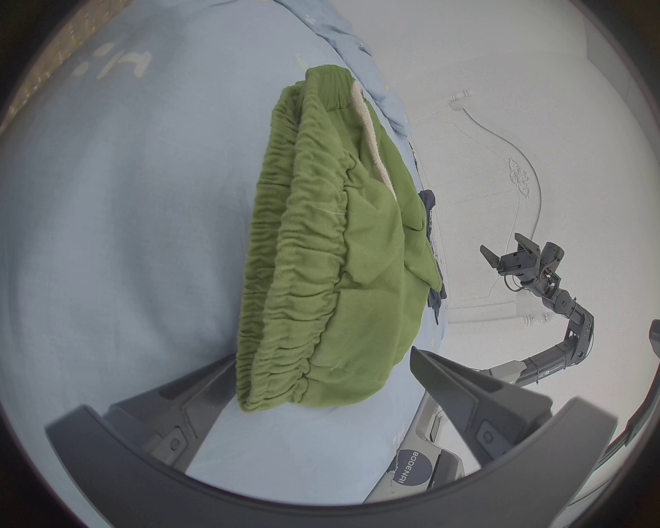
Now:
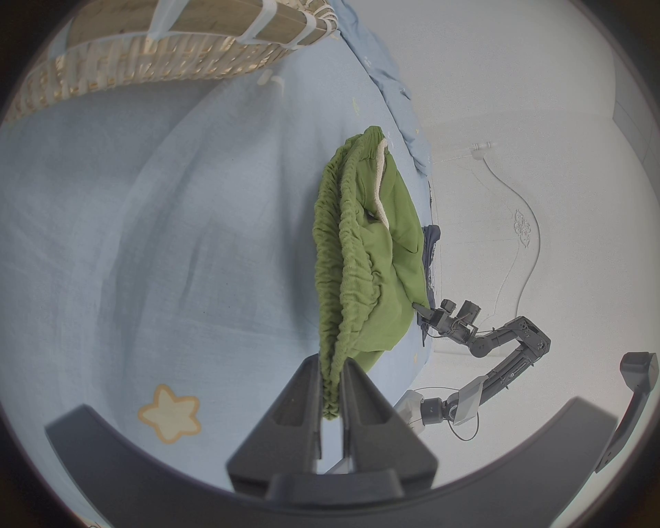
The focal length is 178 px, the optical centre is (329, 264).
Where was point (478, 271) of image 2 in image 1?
[480, 231]
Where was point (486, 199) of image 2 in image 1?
[475, 151]
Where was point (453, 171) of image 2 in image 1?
[433, 127]
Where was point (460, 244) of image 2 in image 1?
[456, 205]
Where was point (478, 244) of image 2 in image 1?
[475, 201]
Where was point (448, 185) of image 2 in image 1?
[430, 143]
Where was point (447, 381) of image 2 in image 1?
[467, 351]
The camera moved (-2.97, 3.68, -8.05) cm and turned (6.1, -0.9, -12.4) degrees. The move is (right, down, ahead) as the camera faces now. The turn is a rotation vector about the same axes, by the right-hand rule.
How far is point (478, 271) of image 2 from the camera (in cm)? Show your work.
In image 1: (480, 231)
Lens distortion: too large to triangulate
Depth by eye ~ 78.8 cm
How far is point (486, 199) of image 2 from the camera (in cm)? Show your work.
In image 1: (475, 151)
Lens distortion: too large to triangulate
Depth by eye ~ 83.4 cm
